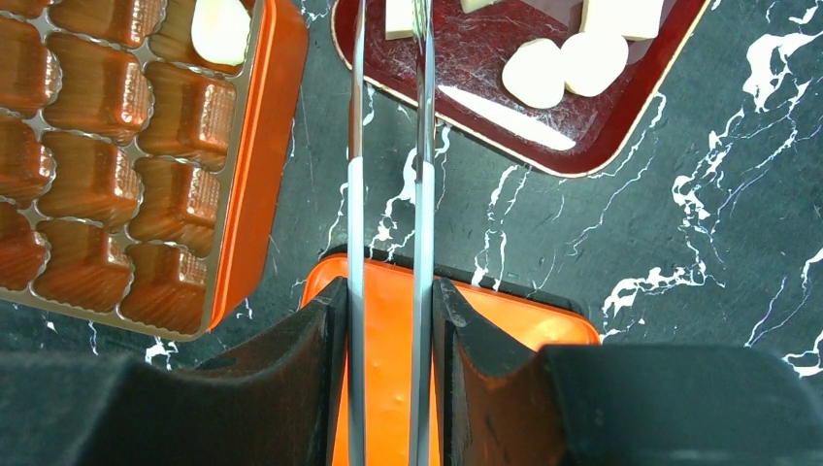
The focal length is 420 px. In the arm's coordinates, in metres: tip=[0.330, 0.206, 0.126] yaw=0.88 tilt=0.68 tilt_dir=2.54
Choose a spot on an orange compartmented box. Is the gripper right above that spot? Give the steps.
Orange compartmented box: pixel (141, 164)
Where the gripper would land: (409, 230)
Error right in the image ≈ -0.122 m
Error up in the image ≈ 0.042 m
Image right, in the arm's axes = (cos(yaw), sin(yaw)) = (cos(0.88), sin(0.88)) = (0.637, 0.771)
Image up, in the arm's axes = (-sin(yaw), cos(yaw)) = (-0.771, 0.637)
Move = error right · image right + error up · image up = -0.122 · (0.637, 0.771) + 0.042 · (-0.771, 0.637) = (-0.110, -0.067) m
New position = tip + move = (0.330, 0.206) + (-0.110, -0.067) = (0.220, 0.139) m
Distance to move = √((-0.110)² + (-0.067)²) = 0.129 m
Lined up (within 0.02 m)? 0.129 ≥ 0.02, so no
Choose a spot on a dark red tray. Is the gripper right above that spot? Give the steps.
Dark red tray: pixel (478, 38)
Where the gripper would land: (409, 230)
Error right in the image ≈ 0.038 m
Error up in the image ≈ 0.108 m
Image right, in the arm's axes = (cos(yaw), sin(yaw)) = (cos(0.88), sin(0.88)) = (0.637, 0.771)
Image up, in the arm's axes = (-sin(yaw), cos(yaw)) = (-0.771, 0.637)
Move = error right · image right + error up · image up = 0.038 · (0.637, 0.771) + 0.108 · (-0.771, 0.637) = (-0.059, 0.098) m
New position = tip + move = (0.330, 0.206) + (-0.059, 0.098) = (0.271, 0.304) m
Distance to move = √((-0.059)² + 0.098²) = 0.114 m
Lined up (within 0.02 m)? 0.114 ≥ 0.02, so no
